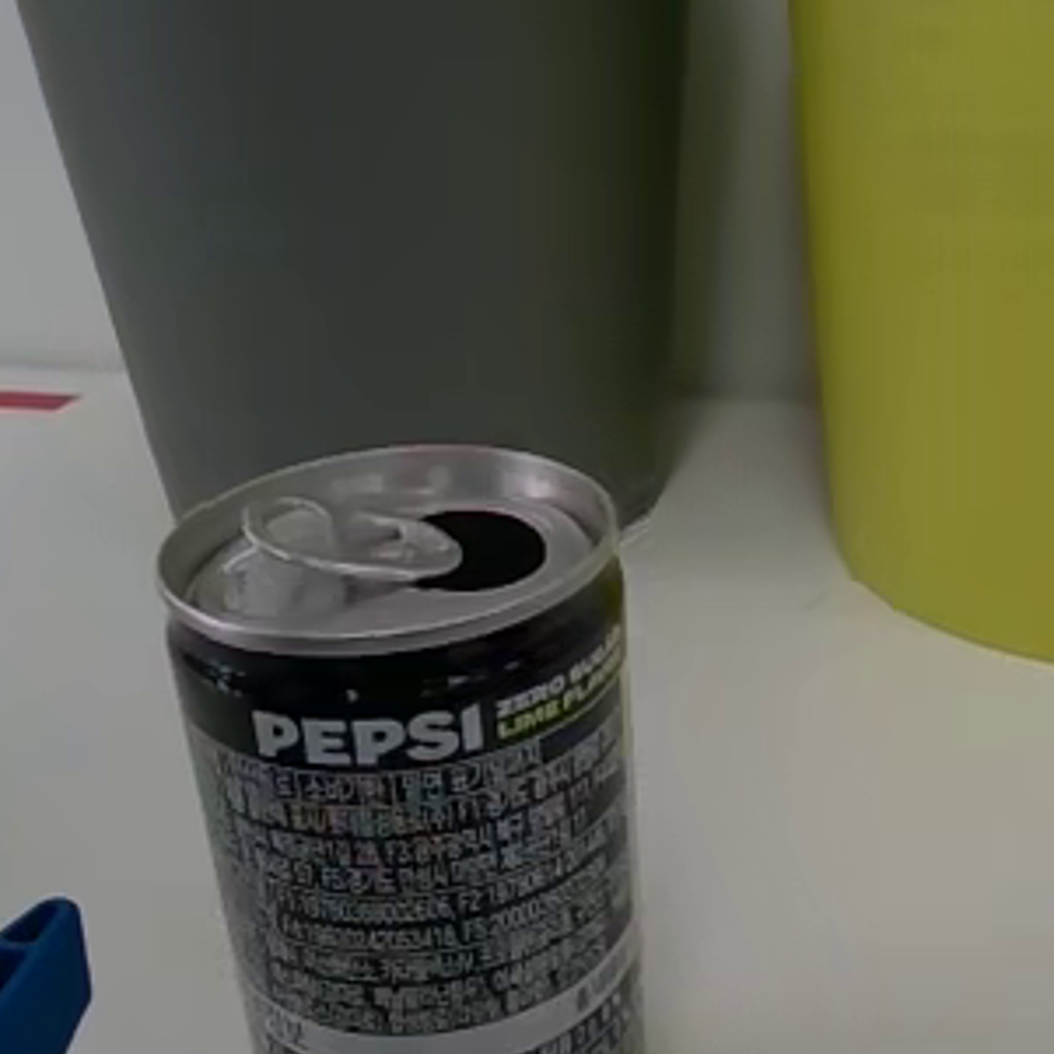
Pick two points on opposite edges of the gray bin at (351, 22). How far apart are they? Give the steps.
Real size ~ 16.7 cm
Edge pixels: (34, 50), (682, 60)
Size in pixels = sqrt((682 - 34)**2 + (60 - 50)**2) = 648 px
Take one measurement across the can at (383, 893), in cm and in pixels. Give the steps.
Real size ~ 4.7 cm
Edge pixels: (225, 916), (631, 858)
Size in pixels = sqrt((631 - 225)**2 + (916 - 858)**2) = 410 px
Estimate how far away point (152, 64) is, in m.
0.319
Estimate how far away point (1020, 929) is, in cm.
24.2
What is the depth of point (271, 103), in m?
0.316
